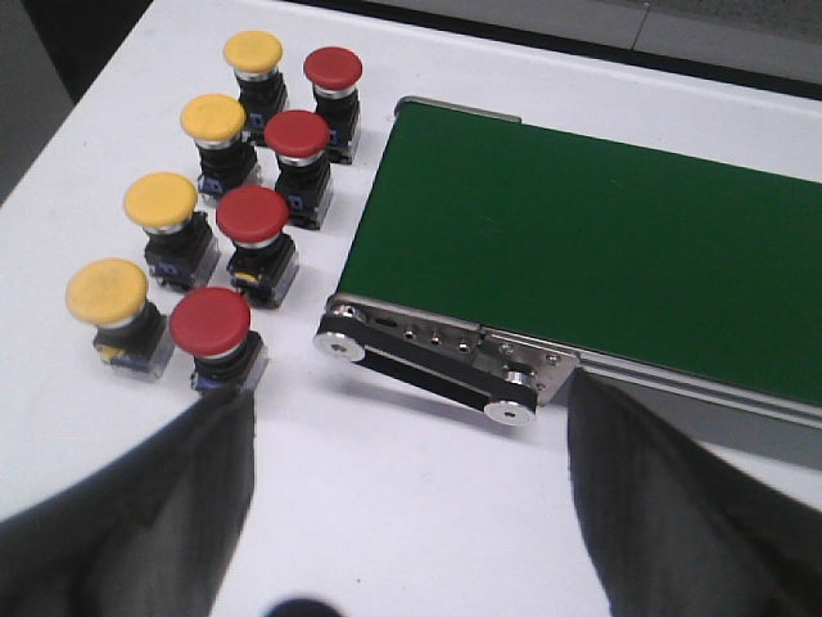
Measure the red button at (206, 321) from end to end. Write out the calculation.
True span ≈ 3.8 cm
Opposite edges: (170, 321), (249, 321)
Apparent span = 249 − 170 = 79 px
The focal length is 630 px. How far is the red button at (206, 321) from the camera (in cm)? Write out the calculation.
Distance from the camera = focal length × true span ÷ apparent span = 630 × 3.8 ÷ 79 = 30.3 cm
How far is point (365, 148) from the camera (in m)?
0.478
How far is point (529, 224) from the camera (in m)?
0.360
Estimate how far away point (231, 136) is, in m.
0.385
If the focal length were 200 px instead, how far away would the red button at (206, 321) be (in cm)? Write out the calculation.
Distance from the camera = focal length × true span ÷ apparent span = 200 × 3.8 ÷ 79 = 9.6 cm
